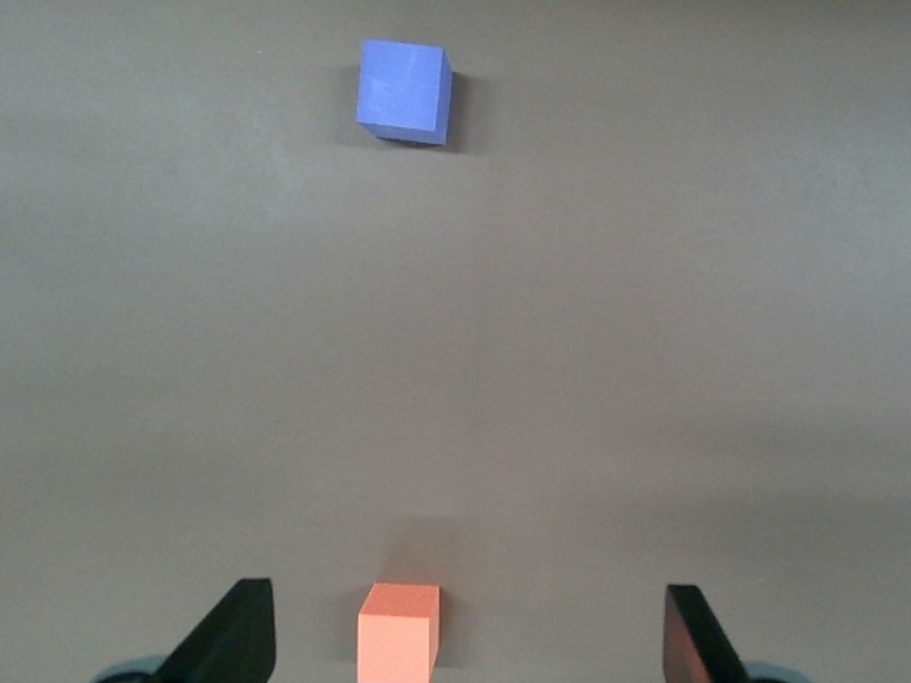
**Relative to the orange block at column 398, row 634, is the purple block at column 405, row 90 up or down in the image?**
up

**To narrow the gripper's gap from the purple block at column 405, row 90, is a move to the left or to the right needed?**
left

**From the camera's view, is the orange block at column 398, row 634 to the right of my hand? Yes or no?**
no

